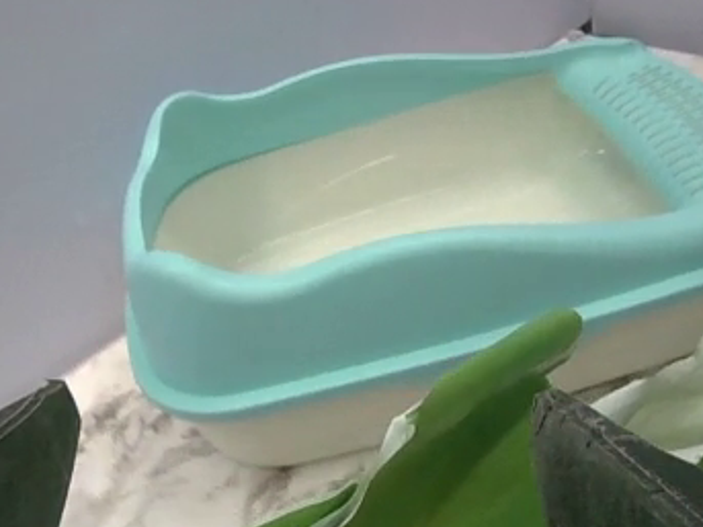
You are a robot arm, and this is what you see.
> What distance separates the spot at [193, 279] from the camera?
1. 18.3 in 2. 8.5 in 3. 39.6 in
1
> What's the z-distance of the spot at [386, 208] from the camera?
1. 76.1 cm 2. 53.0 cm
1
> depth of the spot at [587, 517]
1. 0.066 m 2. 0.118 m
2
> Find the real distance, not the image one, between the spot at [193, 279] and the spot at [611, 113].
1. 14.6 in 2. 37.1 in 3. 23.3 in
1
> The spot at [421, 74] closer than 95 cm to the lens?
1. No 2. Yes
2
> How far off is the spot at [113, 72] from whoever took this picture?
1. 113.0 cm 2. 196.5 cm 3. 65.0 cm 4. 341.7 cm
3
